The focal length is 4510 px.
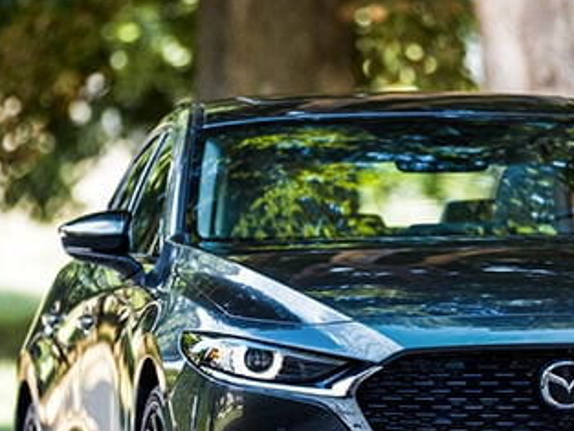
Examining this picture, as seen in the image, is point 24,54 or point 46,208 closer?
point 24,54

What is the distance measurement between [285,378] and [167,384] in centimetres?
62

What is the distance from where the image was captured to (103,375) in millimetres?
14535

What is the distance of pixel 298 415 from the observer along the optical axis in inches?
482

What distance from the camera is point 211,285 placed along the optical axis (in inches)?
511

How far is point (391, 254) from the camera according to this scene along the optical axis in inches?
531

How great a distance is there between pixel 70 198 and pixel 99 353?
3413cm

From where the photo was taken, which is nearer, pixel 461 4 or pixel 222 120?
pixel 222 120

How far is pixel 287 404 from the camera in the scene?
12.2 meters

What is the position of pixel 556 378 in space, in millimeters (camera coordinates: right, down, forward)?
(738, 447, 12334)

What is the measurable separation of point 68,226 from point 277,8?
1990cm

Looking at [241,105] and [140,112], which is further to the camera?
[140,112]

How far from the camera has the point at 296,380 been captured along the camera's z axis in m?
12.3

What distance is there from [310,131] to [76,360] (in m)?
1.15

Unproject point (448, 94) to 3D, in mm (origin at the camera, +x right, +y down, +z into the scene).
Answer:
(575, -431, 16073)

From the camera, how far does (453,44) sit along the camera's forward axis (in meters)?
40.1

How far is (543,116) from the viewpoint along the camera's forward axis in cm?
1549

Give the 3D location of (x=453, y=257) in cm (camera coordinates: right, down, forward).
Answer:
(49, 13, 1338)

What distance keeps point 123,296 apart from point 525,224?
143cm

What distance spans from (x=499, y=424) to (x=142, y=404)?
1.53m

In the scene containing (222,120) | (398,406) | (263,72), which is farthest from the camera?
(263,72)

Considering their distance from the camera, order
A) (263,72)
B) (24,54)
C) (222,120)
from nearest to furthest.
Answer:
1. (222,120)
2. (263,72)
3. (24,54)

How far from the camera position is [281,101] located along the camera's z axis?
51.1 ft
